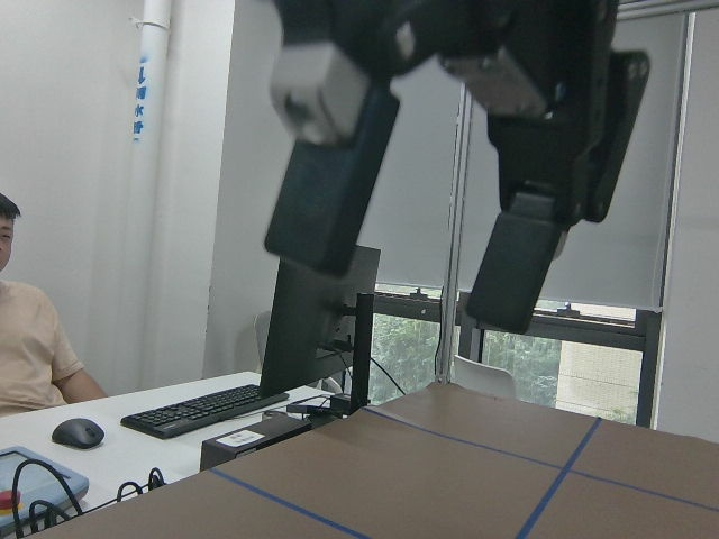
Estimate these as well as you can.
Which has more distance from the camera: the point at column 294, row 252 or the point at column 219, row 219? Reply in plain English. Comparing the point at column 294, row 252 and the point at column 219, row 219, the more distant object is the point at column 219, row 219.
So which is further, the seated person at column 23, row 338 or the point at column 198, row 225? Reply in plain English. Of the seated person at column 23, row 338 and the point at column 198, row 225, the more remote from the camera is the point at column 198, row 225.
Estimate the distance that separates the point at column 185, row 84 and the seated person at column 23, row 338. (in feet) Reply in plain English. The Euclidean distance from the point at column 185, row 84 to the seated person at column 23, row 338 measures 4.4 feet.
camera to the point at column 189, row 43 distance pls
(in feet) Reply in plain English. The picture puts the point at column 189, row 43 at a depth of 7.6 feet.
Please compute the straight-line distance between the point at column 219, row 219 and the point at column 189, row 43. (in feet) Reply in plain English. The segment joining the point at column 219, row 219 and the point at column 189, row 43 has a length of 2.7 feet.
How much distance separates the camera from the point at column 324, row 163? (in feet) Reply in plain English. Looking through the camera, the point at column 324, row 163 is about 0.4 feet away.
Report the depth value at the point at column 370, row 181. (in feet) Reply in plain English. The camera sees the point at column 370, row 181 at a depth of 0.4 feet.
